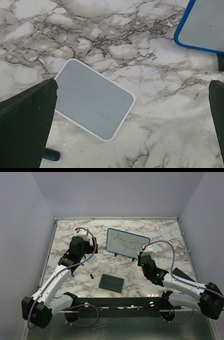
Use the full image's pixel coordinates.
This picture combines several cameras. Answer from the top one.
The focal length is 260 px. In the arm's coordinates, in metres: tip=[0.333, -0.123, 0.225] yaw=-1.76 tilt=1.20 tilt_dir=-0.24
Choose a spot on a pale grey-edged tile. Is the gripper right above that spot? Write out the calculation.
Pale grey-edged tile: at (94, 98)
Spot straight below the gripper: (116, 115)
Error right in the picture: about -0.028 m
Error up in the picture: about 0.021 m
Picture right, in the arm's axes = (cos(yaw), sin(yaw)) = (cos(-1.76), sin(-1.76)) = (-0.188, -0.982)
Picture up, in the arm's axes = (-sin(yaw), cos(yaw)) = (0.982, -0.188)
Move = error right * picture right + error up * picture up = -0.028 * (-0.188, -0.982) + 0.021 * (0.982, -0.188) = (0.026, 0.024) m
New position = tip + move = (0.333, -0.123) + (0.026, 0.024) = (0.359, -0.099) m
Length of the move = sqrt(0.026^2 + 0.024^2) = 0.035 m
Lined up (within 0.02 m)? 0.035 >= 0.02, so no
